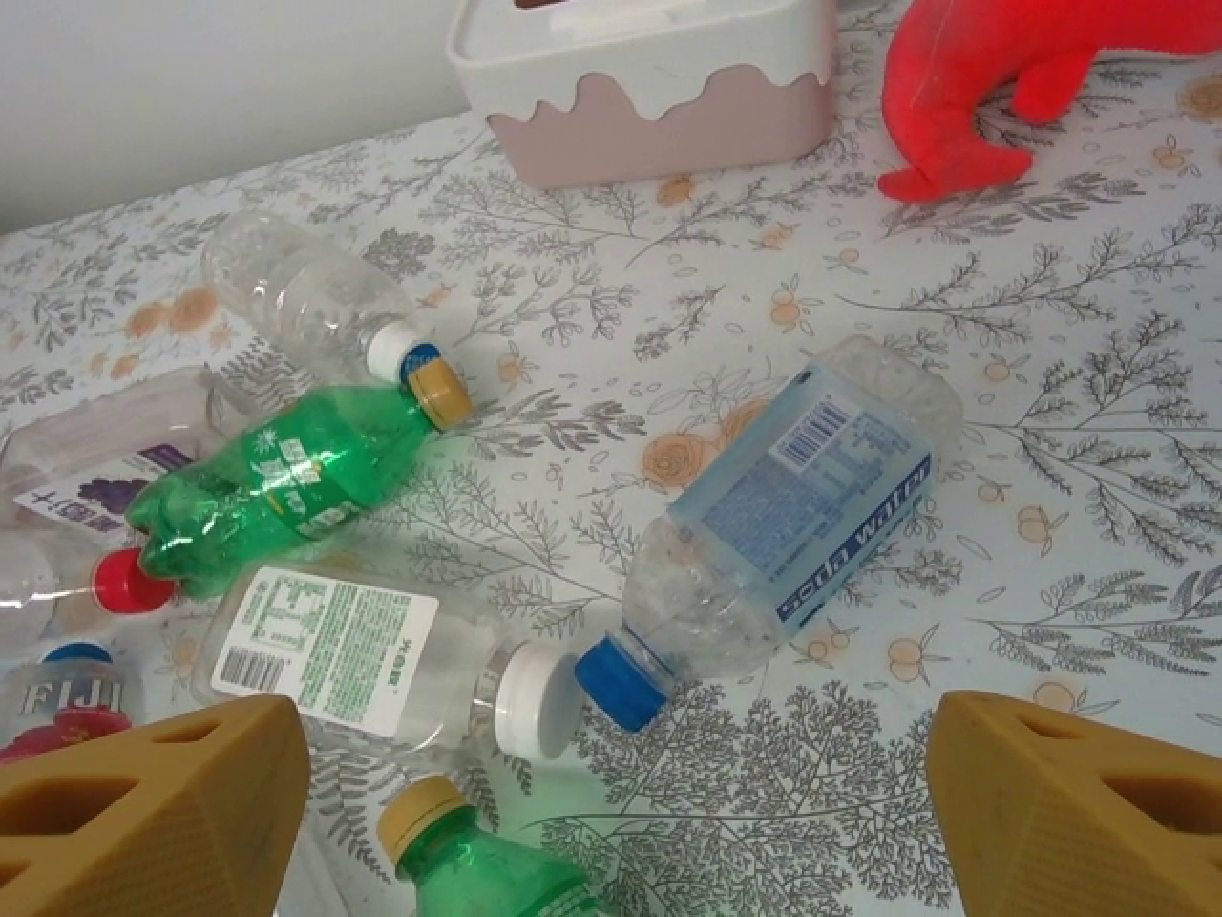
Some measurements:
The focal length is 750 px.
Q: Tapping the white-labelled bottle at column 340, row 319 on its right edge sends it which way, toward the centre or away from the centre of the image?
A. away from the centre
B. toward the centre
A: A
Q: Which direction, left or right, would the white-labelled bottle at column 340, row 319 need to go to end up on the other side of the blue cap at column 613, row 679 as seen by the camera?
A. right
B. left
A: A
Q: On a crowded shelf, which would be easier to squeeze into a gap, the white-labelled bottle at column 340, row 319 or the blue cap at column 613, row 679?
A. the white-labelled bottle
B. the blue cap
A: B
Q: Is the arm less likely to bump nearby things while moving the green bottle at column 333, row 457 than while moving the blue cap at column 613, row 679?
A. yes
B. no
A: B
